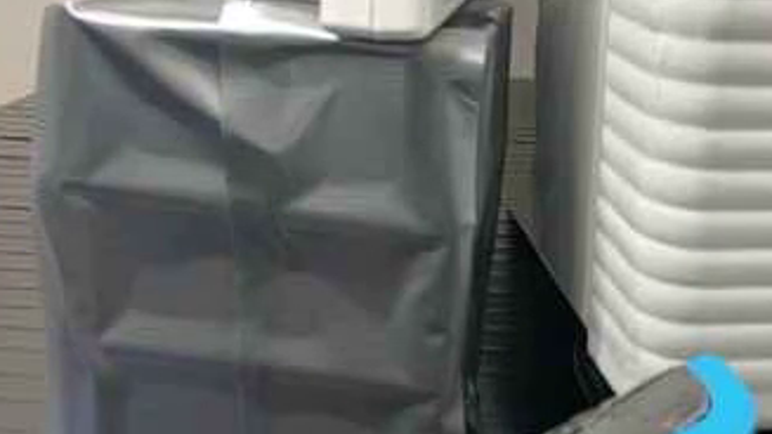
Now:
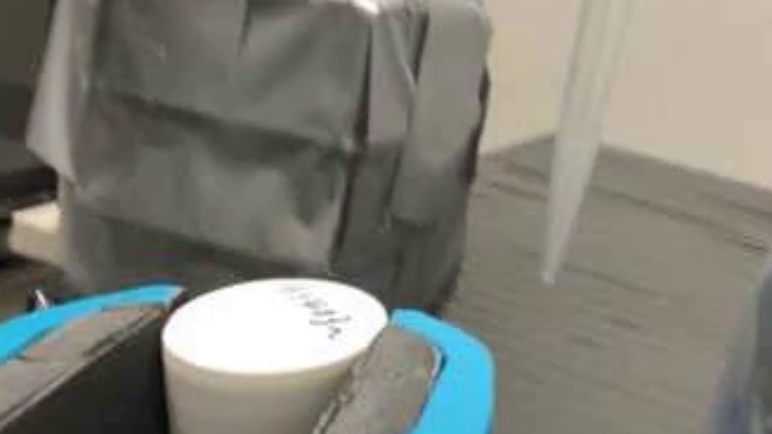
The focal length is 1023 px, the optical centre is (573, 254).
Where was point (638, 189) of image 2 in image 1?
hidden
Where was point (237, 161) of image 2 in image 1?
out of view
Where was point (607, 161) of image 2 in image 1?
hidden
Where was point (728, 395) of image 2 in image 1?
[55, 321]
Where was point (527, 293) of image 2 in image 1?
[1, 252]
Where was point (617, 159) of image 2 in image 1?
hidden
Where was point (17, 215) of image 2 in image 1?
out of view
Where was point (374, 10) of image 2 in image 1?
out of view
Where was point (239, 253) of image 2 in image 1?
out of view
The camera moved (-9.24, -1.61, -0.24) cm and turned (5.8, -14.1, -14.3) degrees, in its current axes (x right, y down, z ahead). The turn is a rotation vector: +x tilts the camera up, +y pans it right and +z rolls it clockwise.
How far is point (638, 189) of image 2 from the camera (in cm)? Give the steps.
Match in image 1: hidden, so can't triangulate
Depth ≈ 67.2 cm
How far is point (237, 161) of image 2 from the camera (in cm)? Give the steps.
Match in image 1: out of view, so can't triangulate
Depth ≈ 29.2 cm
